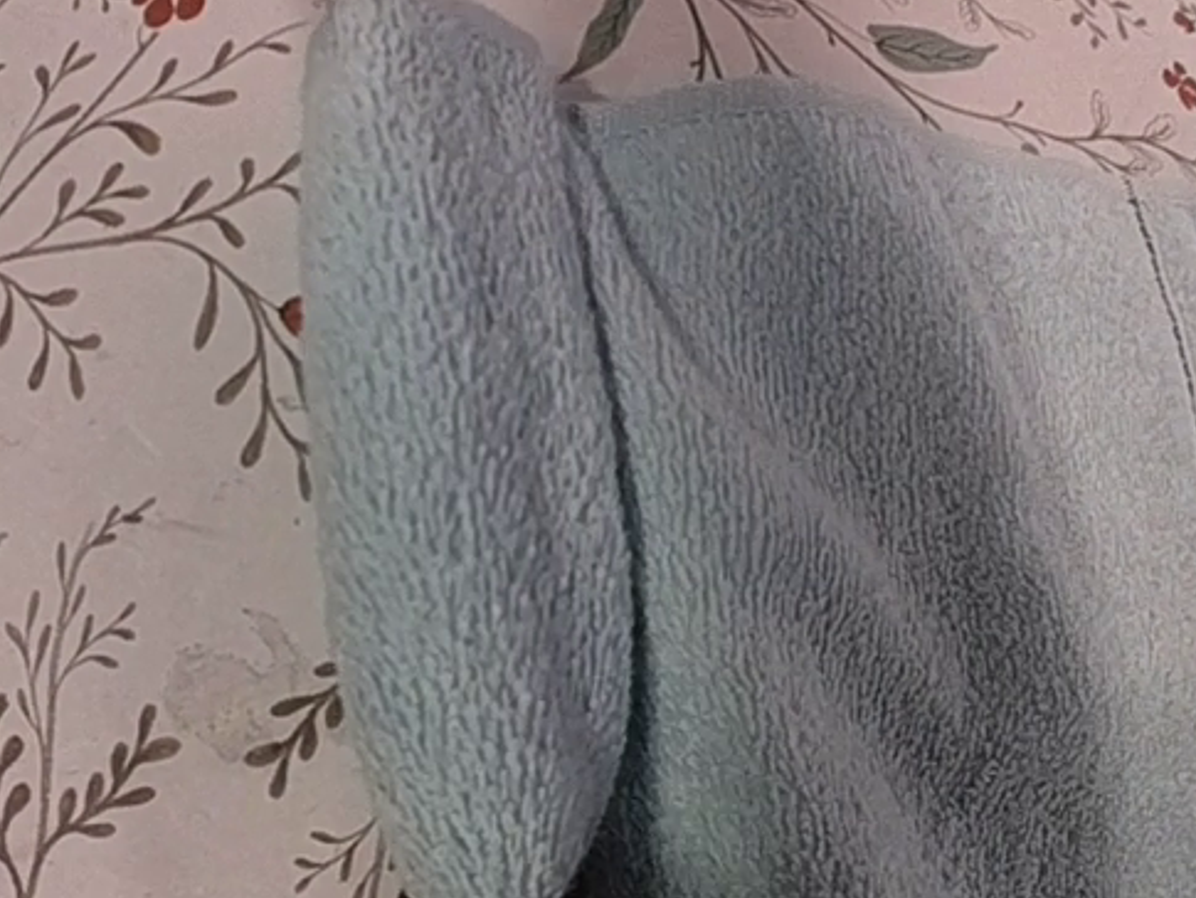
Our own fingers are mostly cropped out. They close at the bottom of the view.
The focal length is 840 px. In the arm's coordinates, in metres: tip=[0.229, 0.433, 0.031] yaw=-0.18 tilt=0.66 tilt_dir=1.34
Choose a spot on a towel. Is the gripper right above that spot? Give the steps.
Towel: pixel (797, 519)
Spot straight below the gripper: (499, 893)
Offset right in the picture ≈ 0.043 m
Offset up in the picture ≈ 0.047 m
Picture right, in the arm's axes = (cos(yaw), sin(yaw)) = (cos(-0.18), sin(-0.18)) = (0.984, -0.179)
Picture up, in the arm's axes = (-sin(yaw), cos(yaw)) = (0.179, 0.984)
Move = offset right · picture right + offset up · picture up = 0.043 · (0.984, -0.179) + 0.047 · (0.179, 0.984) = (0.051, 0.039) m
Target = tip + move = (0.229, 0.433) + (0.051, 0.039) = (0.280, 0.472) m
Length of the move = √(0.051² + 0.039²) = 0.064 m
Lined up (within 0.02 m)? 0.064 ≥ 0.02, so no
